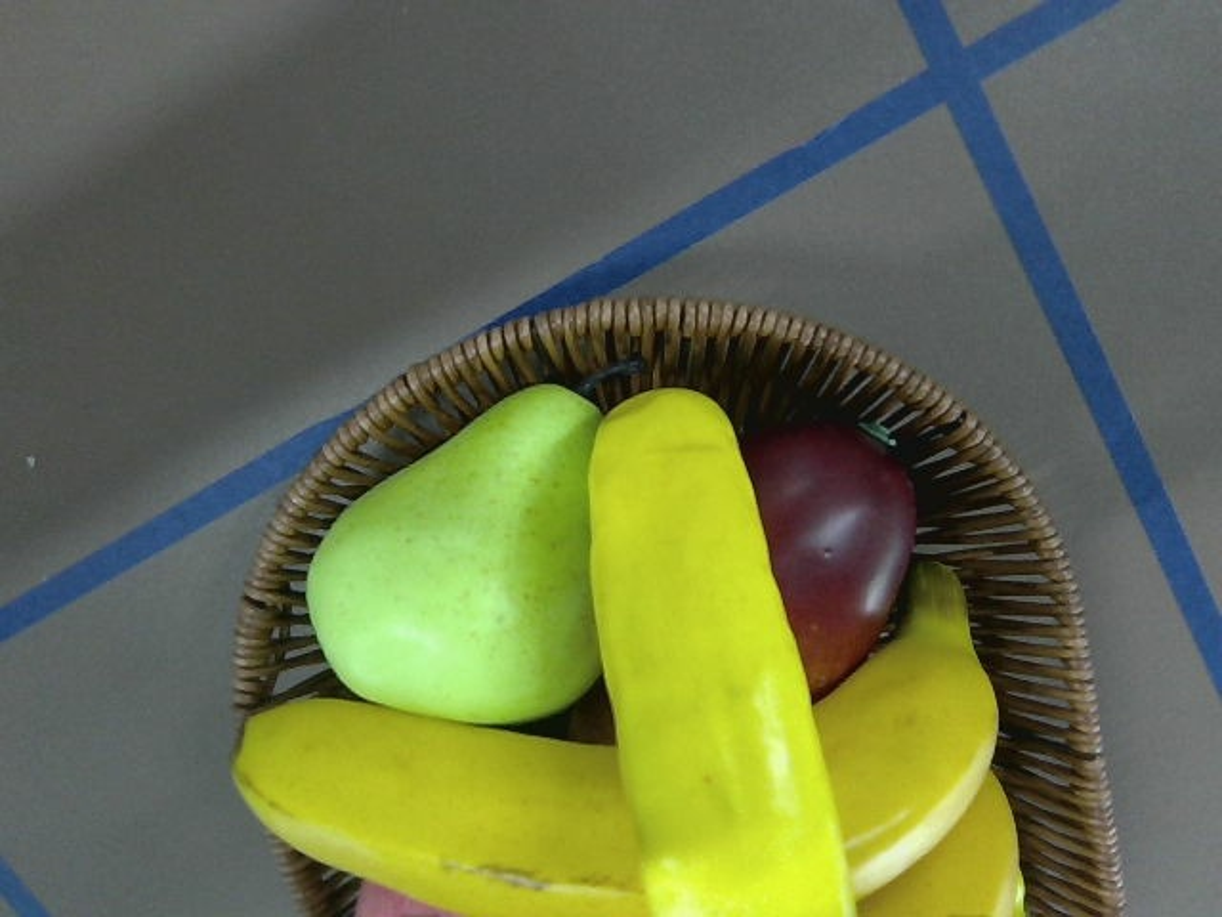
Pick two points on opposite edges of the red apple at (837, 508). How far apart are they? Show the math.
Real span ≈ 5.4 cm
Endpoints: (816, 424), (874, 650)
Apparent span = √((874 − 816)² + (650 − 424)²) = 233 px
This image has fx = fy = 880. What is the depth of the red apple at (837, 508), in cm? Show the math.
Depth = focal length × real span / apparent span = 880 × 5.4 / 233 = 20.4 cm
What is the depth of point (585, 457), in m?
0.19
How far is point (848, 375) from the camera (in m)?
0.21
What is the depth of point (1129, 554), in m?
0.26
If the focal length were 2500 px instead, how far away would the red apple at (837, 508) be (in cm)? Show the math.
Depth = focal length × real span / apparent span = 2500 × 5.4 / 233 = 57.9 cm
